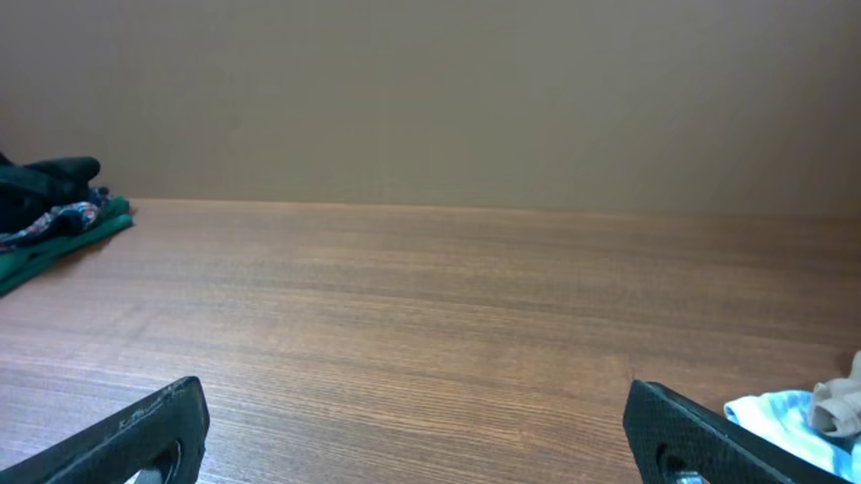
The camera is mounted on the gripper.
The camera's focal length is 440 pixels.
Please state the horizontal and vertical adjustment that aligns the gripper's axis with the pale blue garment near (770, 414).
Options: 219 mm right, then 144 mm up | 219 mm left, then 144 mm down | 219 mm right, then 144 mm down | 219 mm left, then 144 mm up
219 mm right, then 144 mm down

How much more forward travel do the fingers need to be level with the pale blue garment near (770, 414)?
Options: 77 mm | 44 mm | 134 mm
134 mm

